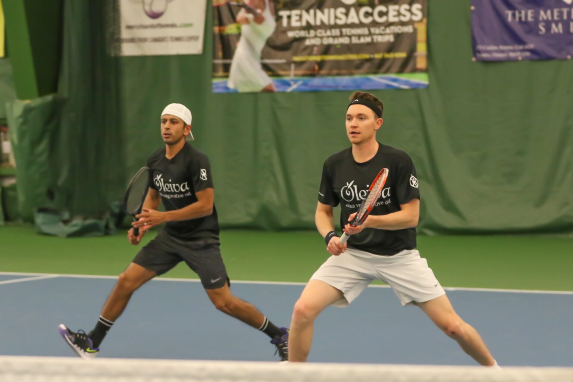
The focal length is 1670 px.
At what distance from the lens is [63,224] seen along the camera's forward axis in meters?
21.1

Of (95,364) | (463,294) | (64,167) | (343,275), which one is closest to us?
(95,364)

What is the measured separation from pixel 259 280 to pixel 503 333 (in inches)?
178

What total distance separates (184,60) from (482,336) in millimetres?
11766

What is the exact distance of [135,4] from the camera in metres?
22.1

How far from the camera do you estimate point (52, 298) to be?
1351 cm

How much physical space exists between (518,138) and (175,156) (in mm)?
10773

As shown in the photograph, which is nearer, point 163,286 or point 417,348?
point 417,348

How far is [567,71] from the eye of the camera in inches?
773

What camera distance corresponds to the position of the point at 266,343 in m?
10.8

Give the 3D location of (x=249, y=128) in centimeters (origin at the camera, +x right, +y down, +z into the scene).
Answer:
(-49, -81, 2169)

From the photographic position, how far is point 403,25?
67.1ft

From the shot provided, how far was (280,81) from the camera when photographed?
21.3 m

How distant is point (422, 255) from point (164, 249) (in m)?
8.29

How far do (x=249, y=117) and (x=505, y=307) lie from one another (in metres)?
9.46

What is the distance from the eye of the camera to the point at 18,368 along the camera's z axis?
12.4ft

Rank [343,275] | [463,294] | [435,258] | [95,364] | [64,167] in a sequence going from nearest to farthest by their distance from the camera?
[95,364] < [343,275] < [463,294] < [435,258] < [64,167]

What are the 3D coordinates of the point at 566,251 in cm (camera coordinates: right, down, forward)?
(305, 66, 1817)

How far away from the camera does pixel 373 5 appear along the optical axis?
808 inches

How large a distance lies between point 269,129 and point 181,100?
1396mm

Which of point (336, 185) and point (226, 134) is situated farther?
point (226, 134)

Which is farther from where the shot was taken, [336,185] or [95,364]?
[336,185]

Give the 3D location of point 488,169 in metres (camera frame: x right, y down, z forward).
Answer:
(2.46, -0.27, 20.34)
